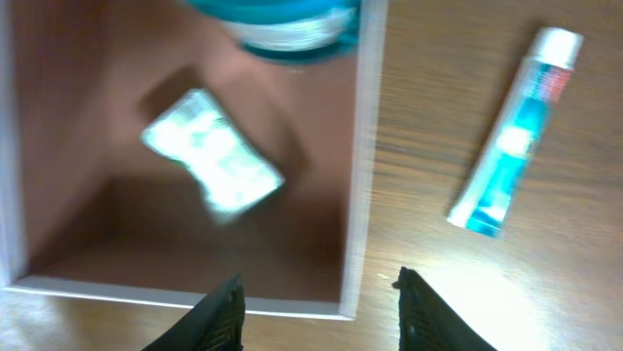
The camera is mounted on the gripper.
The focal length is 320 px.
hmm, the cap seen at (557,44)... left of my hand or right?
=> The answer is right.
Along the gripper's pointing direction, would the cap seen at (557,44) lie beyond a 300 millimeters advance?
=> no
